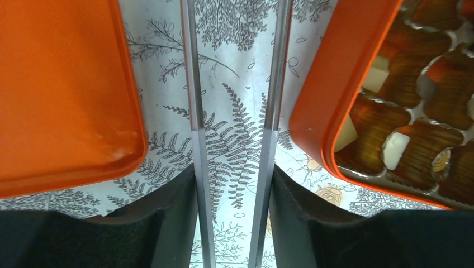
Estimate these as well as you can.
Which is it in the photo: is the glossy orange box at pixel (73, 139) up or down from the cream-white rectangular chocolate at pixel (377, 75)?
Down.
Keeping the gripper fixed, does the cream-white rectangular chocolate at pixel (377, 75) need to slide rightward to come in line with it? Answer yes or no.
No.
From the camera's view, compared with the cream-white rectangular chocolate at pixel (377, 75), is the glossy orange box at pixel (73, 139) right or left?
Left.
